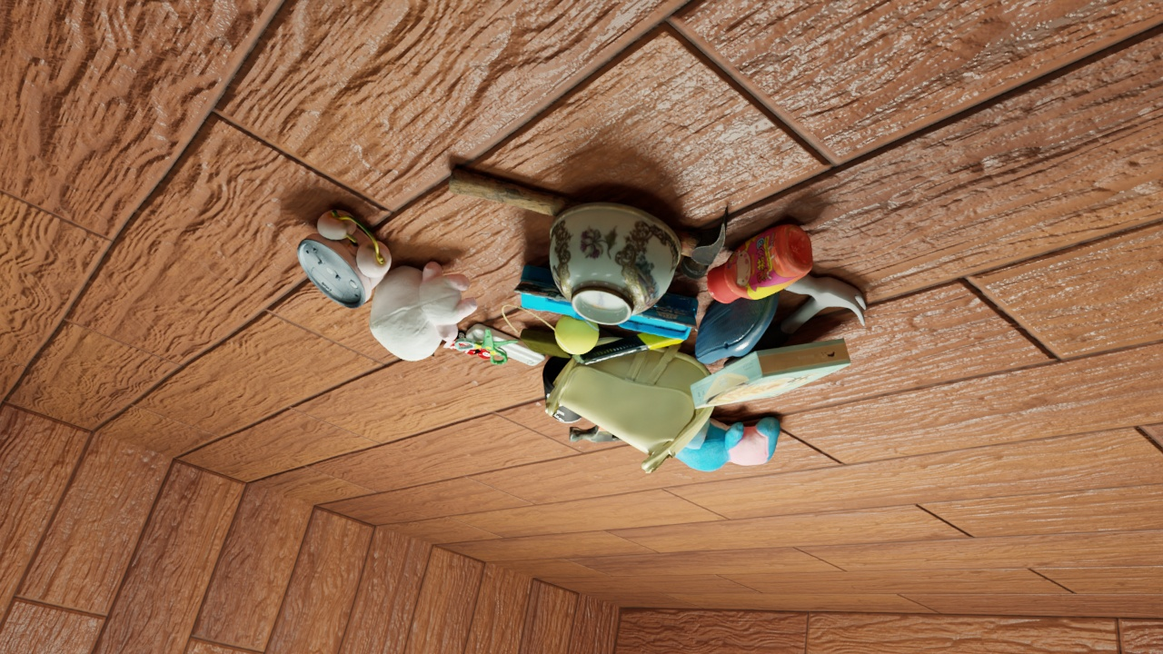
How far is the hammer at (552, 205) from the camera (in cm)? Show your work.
Edges: (450, 189), (725, 233)
Real size across the line of sight ≈ 32.9 cm
Size in the image = sqrt((725 - 450)^2 + (233 - 189)^2) = 278 px
Focal length ≈ 830 px
Depth = focal length * real size / size in the image = 830 * 32.9 / 278 = 98.2 cm
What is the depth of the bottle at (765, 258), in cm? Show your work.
Edges: (711, 295), (809, 236)
Real size across the line of sight ≈ 13.5 cm
Size in the image = sqrt((809 - 711)^2 + (295 - 236)^2) = 114 px
Depth = focal length * real size / size in the image = 830 * 13.5 / 114 = 98.3 cm
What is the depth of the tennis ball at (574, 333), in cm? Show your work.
Edges: (554, 334), (599, 334)
Real size across the line of sight ≈ 6.6 cm
Size in the image = 599 - 554 = 45 px
Depth = focal length * real size / size in the image = 830 * 6.6 / 45 = 121.7 cm
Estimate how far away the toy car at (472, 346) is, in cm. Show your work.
Edges: (448, 343), (493, 357)
Real size across the line of sight ≈ 7.8 cm
Size in the image = sqrt((493 - 448)^2 + (357 - 343)^2) = 47 px
Depth = focal length * real size / size in the image = 830 * 7.8 / 47 = 137.7 cm
